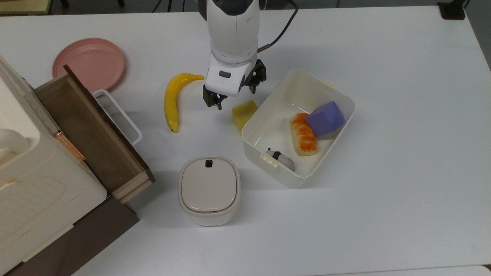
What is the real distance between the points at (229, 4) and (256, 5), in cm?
4.4
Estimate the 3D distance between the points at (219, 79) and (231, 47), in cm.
7.5
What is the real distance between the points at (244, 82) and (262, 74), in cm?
8.3
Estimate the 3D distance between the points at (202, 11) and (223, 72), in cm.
11.0
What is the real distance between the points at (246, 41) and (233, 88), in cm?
9.4
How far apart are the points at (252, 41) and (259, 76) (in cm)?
21.5
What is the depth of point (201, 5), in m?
0.573
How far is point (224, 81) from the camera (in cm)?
61.8
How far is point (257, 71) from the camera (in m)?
0.754
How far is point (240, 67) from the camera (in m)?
0.618
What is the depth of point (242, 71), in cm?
61.8
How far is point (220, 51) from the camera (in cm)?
59.2
